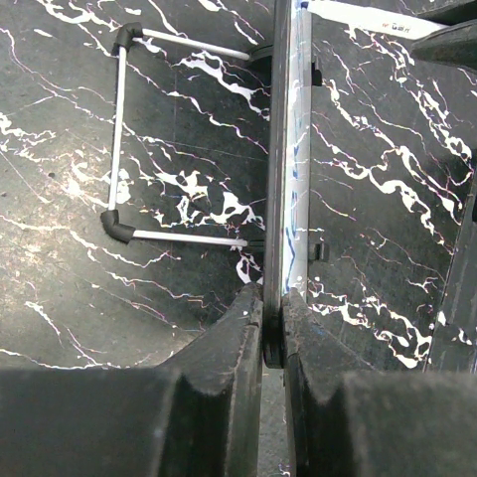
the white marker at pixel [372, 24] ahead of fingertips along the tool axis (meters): 0.138
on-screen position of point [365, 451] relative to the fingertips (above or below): below
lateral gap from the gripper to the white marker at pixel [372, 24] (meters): 0.049 to the right
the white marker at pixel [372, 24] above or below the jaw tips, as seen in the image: above
